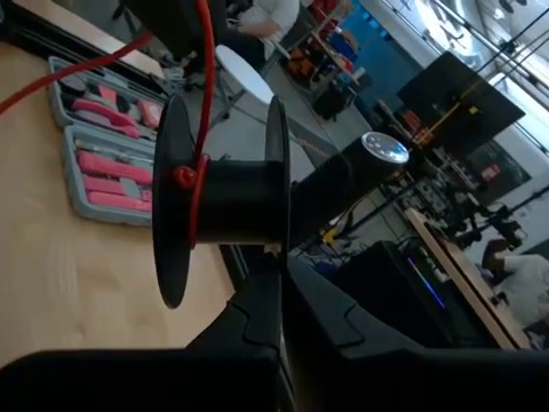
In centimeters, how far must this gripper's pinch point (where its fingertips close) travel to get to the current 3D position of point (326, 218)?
92.6

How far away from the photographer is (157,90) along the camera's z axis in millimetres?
638

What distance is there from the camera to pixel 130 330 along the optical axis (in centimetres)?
33.7

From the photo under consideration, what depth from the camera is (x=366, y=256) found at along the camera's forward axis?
6.592ft

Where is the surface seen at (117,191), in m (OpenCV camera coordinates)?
(-0.177, -0.016, 0.406)

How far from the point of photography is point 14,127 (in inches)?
14.78

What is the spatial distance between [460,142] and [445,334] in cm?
118.0

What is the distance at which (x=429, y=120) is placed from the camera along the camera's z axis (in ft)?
8.05

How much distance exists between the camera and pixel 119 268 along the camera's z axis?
371 mm

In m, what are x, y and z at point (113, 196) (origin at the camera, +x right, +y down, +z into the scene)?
(-0.176, -0.011, 0.395)

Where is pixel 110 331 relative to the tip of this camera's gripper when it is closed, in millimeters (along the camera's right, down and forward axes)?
(-149, 93, 211)

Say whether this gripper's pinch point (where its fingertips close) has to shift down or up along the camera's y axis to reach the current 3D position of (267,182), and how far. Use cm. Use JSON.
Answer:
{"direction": "up", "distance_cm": 2.7}

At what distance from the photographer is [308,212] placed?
40.06 inches

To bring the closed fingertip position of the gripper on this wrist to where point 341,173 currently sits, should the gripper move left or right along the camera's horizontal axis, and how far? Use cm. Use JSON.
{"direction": "right", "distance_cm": 16.3}

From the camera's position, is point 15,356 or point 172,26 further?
point 15,356

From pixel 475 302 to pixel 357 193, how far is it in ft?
4.73

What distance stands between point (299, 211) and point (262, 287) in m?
0.95

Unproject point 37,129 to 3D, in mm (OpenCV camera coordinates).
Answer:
(-268, -86, 398)

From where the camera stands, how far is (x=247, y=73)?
187.3cm

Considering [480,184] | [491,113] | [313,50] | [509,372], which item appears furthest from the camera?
[313,50]

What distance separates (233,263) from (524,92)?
4911 millimetres

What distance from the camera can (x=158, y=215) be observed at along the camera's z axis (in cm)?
11.0

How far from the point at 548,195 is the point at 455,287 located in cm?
244.5

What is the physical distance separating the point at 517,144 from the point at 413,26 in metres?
1.87

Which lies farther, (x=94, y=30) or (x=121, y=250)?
(x=94, y=30)

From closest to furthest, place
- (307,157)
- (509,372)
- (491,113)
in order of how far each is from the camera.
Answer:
(509,372) < (491,113) < (307,157)
